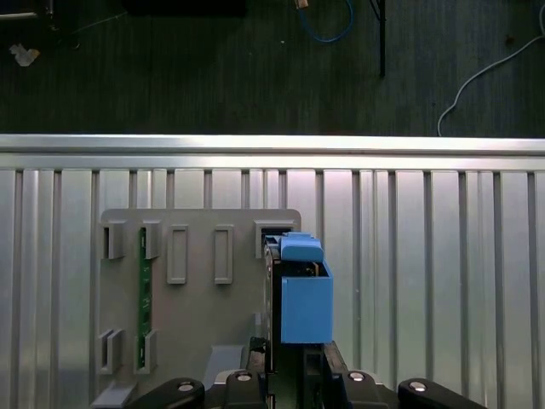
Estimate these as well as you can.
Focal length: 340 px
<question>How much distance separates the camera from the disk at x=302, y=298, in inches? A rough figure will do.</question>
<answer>Its depth is about 5 inches.</answer>
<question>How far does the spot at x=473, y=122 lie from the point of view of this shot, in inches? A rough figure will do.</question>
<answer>Approximately 48 inches.</answer>
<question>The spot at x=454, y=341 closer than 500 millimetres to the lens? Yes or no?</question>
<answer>yes</answer>
